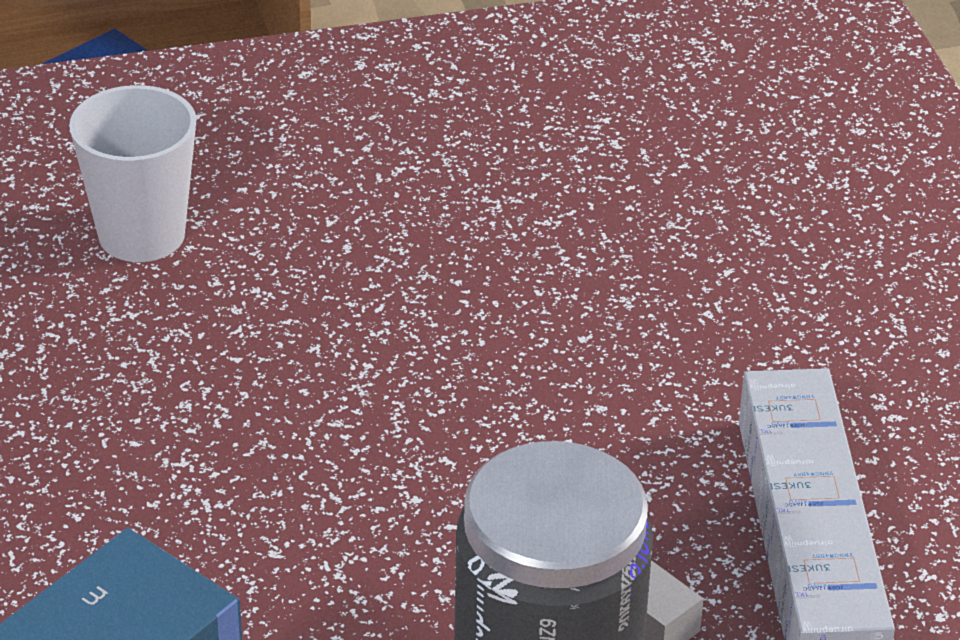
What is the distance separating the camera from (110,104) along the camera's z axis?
4.973 feet

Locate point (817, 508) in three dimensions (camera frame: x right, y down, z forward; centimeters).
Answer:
(16.1, 9.0, 133.5)

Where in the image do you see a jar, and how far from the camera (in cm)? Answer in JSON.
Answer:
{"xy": [553, 548], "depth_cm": 114.7}

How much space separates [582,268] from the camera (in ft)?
5.009

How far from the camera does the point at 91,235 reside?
60.68 inches

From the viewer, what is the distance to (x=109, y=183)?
1.482 meters

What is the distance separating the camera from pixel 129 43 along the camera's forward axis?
9.872 feet

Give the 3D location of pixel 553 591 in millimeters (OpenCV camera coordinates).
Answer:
(30, 112, 1150)

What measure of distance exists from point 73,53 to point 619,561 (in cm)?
194.5

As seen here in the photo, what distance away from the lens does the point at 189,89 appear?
1.647m

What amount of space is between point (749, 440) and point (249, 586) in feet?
0.859

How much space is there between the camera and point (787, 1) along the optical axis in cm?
172.8

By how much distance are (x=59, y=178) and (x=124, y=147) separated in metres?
0.065

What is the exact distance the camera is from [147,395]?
1.442 m

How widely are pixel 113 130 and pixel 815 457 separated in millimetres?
433

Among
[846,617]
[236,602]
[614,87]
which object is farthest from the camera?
[614,87]

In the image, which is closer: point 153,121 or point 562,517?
point 562,517

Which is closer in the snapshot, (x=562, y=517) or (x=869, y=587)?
(x=562, y=517)
